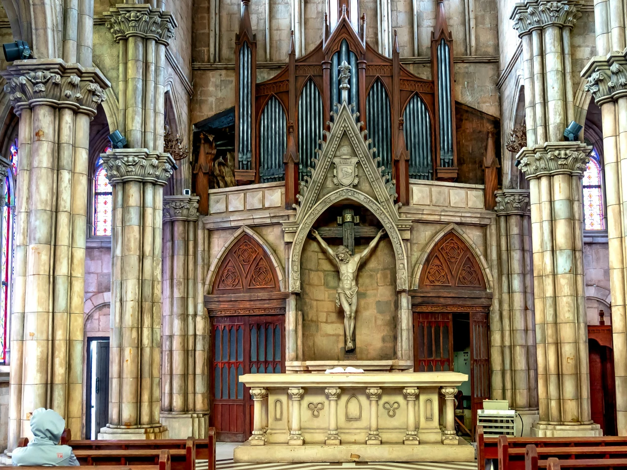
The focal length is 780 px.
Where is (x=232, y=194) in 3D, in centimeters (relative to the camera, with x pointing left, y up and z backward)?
(205, 103, -1997)

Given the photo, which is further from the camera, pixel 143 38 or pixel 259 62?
pixel 259 62

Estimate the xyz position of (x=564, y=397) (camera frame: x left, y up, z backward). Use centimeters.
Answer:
(-466, -303, -1419)

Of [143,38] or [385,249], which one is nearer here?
[143,38]

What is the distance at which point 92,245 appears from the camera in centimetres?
2320

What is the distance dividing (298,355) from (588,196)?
1122cm

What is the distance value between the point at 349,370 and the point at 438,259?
4.89 m

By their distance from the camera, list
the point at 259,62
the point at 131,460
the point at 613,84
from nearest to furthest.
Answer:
the point at 131,460 < the point at 613,84 < the point at 259,62

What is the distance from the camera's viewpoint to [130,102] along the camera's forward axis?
1565 centimetres

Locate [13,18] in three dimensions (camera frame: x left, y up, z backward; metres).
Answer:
(4.46, 3.21, -11.81)

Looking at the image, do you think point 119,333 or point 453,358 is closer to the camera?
point 119,333

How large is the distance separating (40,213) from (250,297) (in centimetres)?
852

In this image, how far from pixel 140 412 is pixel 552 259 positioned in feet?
27.8

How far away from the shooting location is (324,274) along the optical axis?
19441 mm

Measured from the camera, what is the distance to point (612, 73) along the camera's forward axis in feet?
36.9

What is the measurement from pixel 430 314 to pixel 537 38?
24.0 feet

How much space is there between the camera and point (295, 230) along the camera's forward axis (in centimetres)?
1875

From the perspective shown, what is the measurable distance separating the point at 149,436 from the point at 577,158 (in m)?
9.66

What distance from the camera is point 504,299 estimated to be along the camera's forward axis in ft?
65.3

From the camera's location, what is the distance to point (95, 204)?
79.1ft

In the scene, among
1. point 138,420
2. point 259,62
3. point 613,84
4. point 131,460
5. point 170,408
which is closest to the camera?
point 131,460

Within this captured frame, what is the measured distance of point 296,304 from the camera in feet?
61.8

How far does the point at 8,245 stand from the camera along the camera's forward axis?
18160mm
